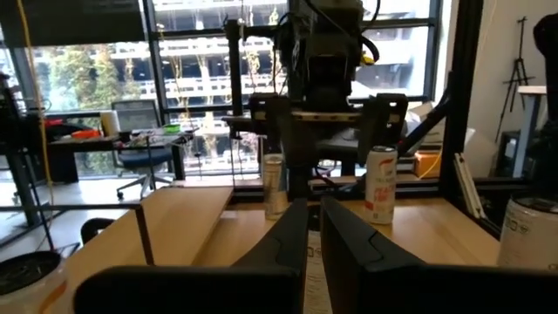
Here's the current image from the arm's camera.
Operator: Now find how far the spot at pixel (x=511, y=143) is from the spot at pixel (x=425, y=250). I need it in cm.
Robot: I'd say 290.7 centimetres.
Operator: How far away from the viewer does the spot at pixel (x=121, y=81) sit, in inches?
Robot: That's 121.1 inches.
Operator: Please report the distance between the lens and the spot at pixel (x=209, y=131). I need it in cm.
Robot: I'd say 323.1 centimetres.
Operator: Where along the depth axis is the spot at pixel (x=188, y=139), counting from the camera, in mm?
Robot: It's 2159 millimetres away.
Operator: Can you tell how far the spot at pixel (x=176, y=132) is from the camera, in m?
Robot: Around 2.282 metres.
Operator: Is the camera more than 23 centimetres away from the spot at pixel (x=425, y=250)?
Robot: yep
